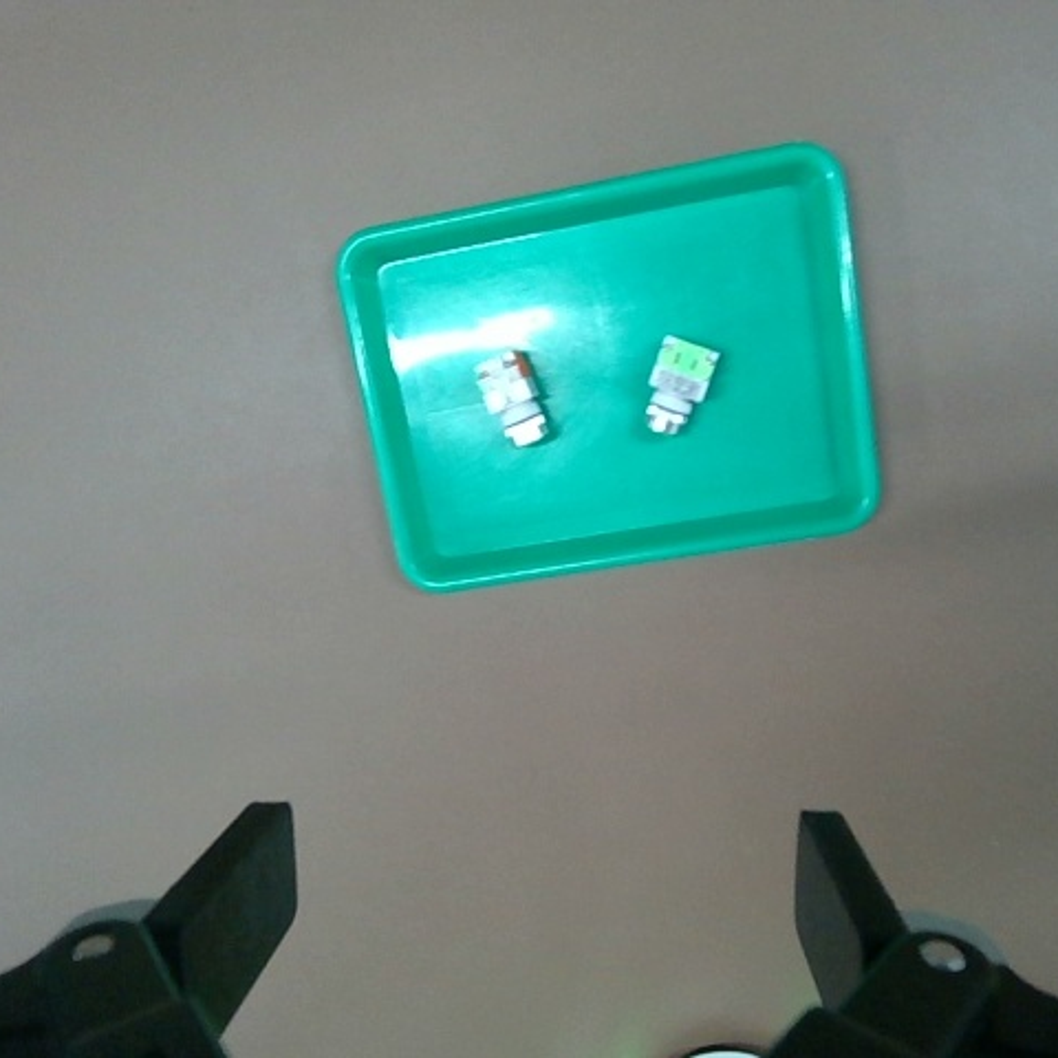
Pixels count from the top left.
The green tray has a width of thirty-four centimetres.
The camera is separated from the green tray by fifty-seven centimetres.
